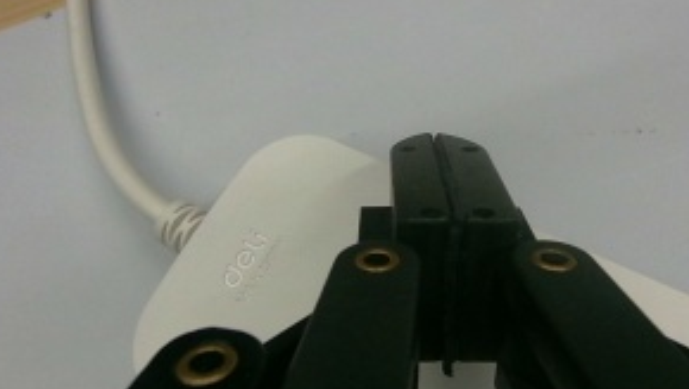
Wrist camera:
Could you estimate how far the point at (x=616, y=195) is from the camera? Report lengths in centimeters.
About 13.8 cm.

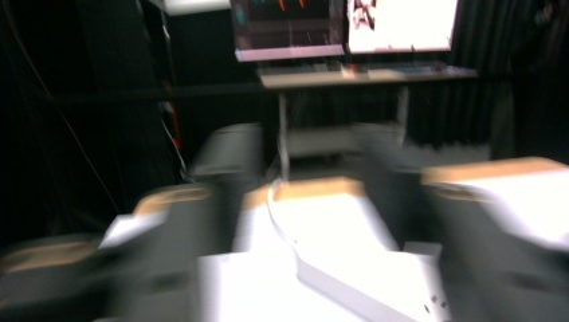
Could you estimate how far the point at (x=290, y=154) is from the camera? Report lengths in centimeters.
About 205.1 cm.

